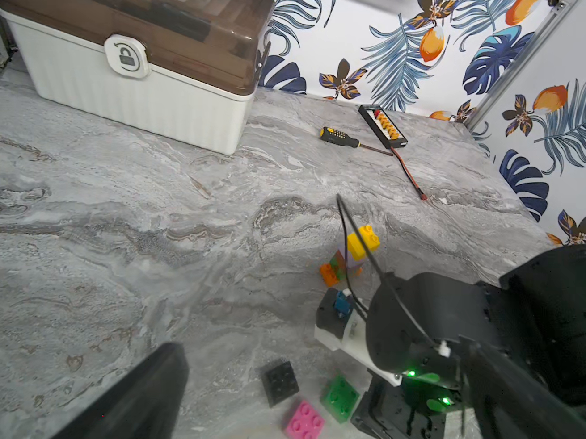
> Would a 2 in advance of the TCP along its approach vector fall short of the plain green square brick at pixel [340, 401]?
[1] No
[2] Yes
[2]
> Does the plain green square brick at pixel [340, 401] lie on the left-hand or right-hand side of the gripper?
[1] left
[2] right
[2]
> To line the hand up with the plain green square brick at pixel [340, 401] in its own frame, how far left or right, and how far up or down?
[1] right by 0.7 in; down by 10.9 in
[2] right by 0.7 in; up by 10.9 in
[1]
